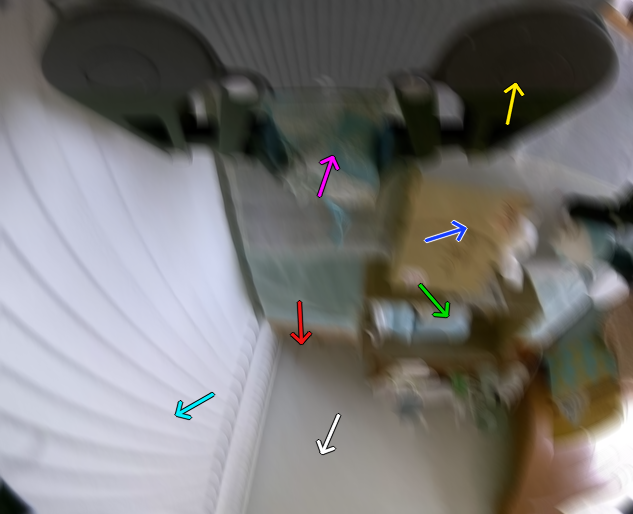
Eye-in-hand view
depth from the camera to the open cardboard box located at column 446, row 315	35.3 cm.
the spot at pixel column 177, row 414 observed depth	23.6 cm.
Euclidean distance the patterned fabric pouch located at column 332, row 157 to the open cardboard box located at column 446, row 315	31.0 cm.
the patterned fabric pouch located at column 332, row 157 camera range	11.8 cm.
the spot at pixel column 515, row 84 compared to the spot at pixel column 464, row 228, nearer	The spot at pixel column 515, row 84.
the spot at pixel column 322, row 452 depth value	76.6 cm.
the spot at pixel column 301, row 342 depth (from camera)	103.5 cm.
